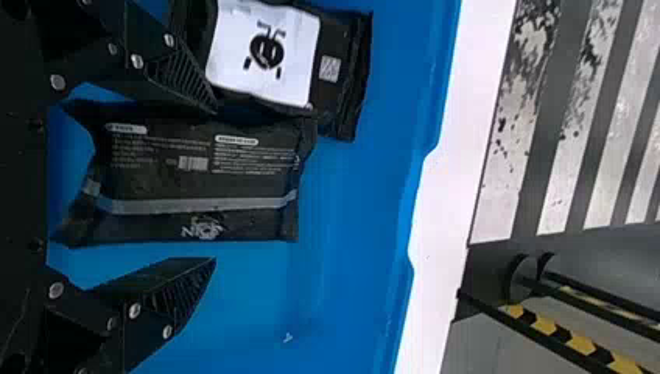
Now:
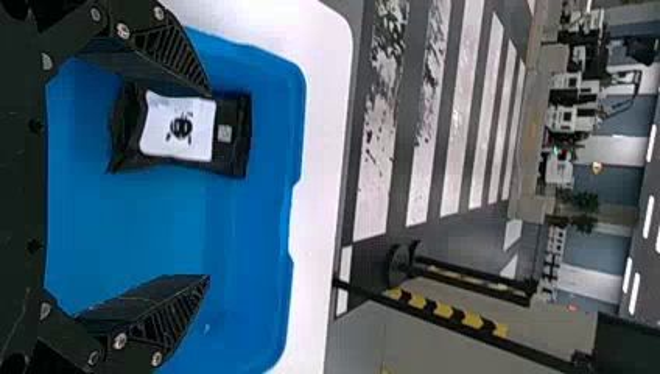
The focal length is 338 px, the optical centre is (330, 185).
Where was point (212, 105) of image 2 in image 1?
[314, 22]
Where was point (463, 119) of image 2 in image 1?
[631, 109]
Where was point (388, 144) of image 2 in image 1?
[525, 135]
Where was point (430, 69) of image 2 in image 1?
[592, 44]
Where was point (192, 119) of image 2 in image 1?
[283, 40]
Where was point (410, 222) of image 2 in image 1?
[542, 230]
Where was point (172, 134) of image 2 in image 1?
[252, 60]
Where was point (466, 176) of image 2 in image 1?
[627, 182]
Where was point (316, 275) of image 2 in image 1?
[441, 284]
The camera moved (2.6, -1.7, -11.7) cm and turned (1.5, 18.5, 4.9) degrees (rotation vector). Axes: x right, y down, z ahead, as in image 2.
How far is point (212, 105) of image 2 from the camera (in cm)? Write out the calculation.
In image 1: (314, 22)
Lens distortion: small
With the camera's turn undone = (314, 22) rotated by (-1.5, -18.5, -4.9) degrees = (185, 28)
Disparity in y = 28 − 105 = -77 px
Pixels from centre = 28 − 185 = -157 px
Depth = (focal length × move down − pixels from centre × move ahead) ÷ disparity = (338 × (-1.7) − (-157) × (-11.7)) ÷ (-77) = (-574.6 − 1836.9) ÷ (-77) = -2411.5 ÷ (-77) = 31.3 cm
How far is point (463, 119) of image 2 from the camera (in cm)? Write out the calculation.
In image 1: (631, 109)
Lens distortion: small
With the camera's turn undone = (631, 109) rotated by (-1.5, -18.5, -4.9) degrees = (469, 115)
Disparity in x = 469 − 463 = 6 px, too small to triangulate
Depth by eye ≈ 335.4 cm
